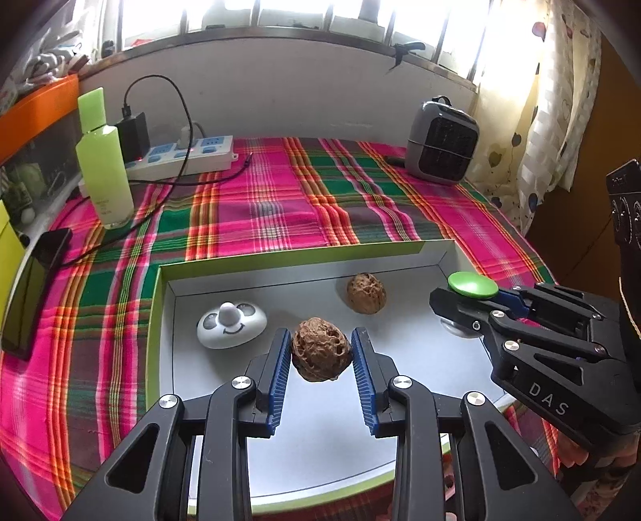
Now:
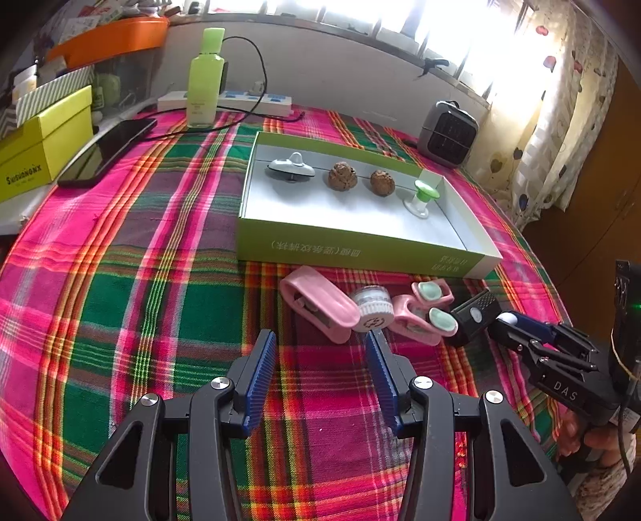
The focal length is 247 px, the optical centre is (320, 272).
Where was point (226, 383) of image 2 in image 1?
on the gripper
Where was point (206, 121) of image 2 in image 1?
[121, 218]
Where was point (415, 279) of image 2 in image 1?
hidden
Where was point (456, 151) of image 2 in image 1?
[455, 164]
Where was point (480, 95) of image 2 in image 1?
[464, 77]
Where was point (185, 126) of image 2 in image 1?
[102, 229]
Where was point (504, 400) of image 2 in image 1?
on the gripper
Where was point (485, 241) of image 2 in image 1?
hidden
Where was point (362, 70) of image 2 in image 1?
[320, 75]
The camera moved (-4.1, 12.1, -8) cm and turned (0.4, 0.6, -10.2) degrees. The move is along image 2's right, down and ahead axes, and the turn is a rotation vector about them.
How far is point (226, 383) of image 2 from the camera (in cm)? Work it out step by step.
In image 1: it moves with the camera, so can't triangulate
Depth ≈ 7.6 cm
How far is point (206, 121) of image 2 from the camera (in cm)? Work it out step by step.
In image 1: (121, 218)
Lens distortion: too large to triangulate
Depth ≈ 27.8 cm
